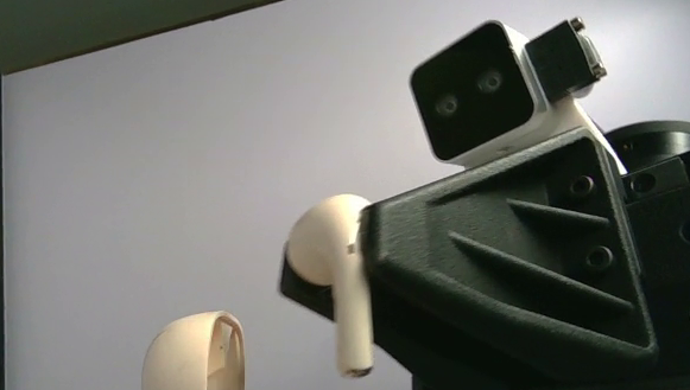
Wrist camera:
Q1. Point <258, 29> is how far from the camera?
A1. 28.0 inches

Q2. Estimate the camera's range to point <100, 334>.
A2. 26.3 inches

Q3. How far is point <139, 102> from point <306, 232>?
A3. 27.7 inches

